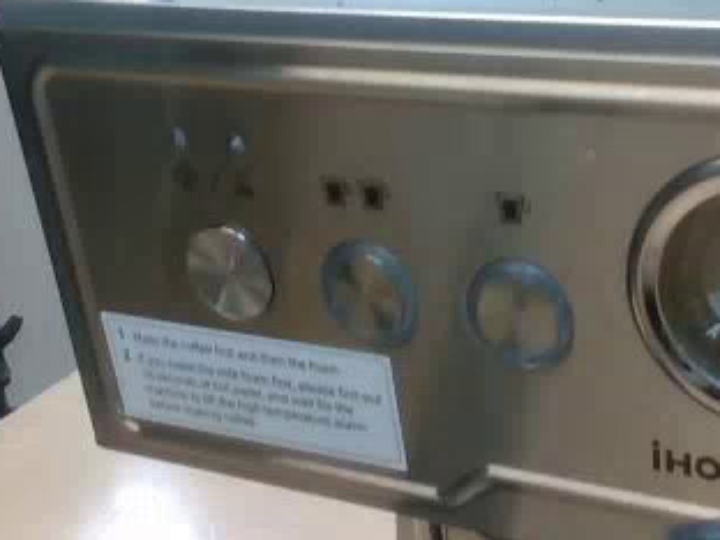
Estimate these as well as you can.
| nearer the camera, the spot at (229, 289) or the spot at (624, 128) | the spot at (624, 128) |
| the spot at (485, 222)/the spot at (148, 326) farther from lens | the spot at (148, 326) |
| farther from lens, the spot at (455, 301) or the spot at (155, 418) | the spot at (155, 418) |
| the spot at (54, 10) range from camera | 266 millimeters |
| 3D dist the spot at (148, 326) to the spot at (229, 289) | 25 millimeters |
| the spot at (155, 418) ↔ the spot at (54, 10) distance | 85 millimeters |
